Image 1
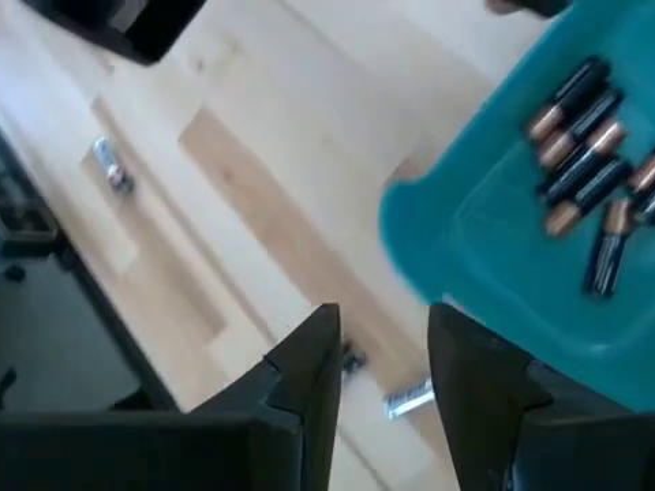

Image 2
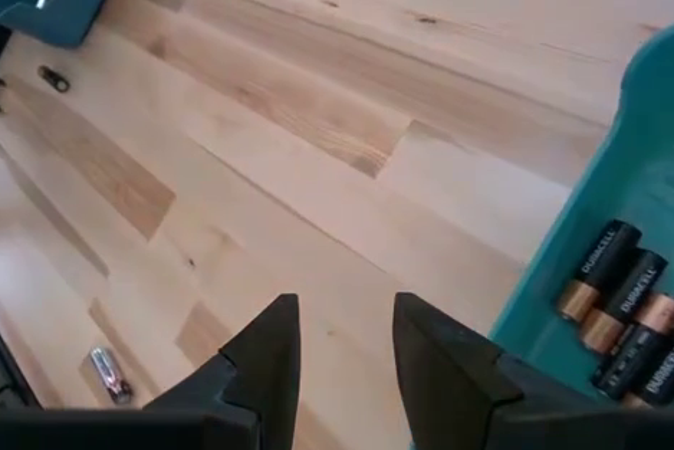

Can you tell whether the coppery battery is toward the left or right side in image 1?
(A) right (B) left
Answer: (A)
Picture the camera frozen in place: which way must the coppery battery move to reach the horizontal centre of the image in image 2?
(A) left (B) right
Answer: (A)
